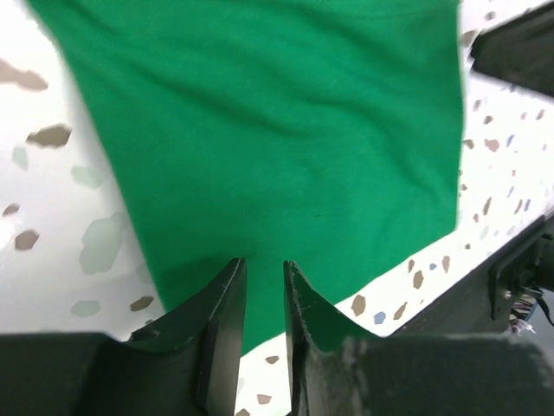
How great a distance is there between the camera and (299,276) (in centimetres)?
11.9

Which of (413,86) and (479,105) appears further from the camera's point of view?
(479,105)

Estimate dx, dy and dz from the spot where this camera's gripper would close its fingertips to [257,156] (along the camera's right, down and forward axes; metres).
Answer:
(-0.004, -0.050, 0.013)

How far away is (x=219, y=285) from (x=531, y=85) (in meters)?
0.14

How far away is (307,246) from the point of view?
0.622 ft

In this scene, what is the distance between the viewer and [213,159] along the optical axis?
0.491 ft

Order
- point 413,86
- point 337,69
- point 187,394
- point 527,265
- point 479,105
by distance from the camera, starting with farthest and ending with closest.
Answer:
point 527,265 > point 479,105 > point 413,86 > point 337,69 > point 187,394

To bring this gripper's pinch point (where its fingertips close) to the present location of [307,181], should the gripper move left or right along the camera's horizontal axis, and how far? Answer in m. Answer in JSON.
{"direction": "right", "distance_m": 0.022}

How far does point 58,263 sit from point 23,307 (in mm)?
20

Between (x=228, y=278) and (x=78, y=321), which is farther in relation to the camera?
(x=78, y=321)

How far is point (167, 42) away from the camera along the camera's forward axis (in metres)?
0.13

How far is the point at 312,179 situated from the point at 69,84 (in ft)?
0.38

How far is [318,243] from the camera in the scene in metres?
0.19

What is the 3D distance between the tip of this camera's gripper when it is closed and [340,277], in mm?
75

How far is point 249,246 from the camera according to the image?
0.559ft

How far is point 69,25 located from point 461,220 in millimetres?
309

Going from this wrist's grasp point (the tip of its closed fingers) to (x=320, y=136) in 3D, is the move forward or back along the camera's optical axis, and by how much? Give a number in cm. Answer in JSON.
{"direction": "forward", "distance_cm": 2.9}

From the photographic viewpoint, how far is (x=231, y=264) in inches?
5.33

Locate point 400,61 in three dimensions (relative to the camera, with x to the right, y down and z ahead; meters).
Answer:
(0.067, -0.085, 0.191)

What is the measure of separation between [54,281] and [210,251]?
64 millimetres

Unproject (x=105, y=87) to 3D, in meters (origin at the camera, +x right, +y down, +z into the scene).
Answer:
(-0.064, -0.044, 0.120)

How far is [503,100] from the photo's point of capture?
0.29 metres

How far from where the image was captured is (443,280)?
31.0cm

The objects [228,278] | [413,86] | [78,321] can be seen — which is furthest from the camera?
[413,86]

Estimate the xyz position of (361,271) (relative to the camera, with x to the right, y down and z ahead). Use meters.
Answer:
(0.050, 0.039, 0.216)

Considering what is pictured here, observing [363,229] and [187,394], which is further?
[363,229]

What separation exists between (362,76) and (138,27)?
111 millimetres
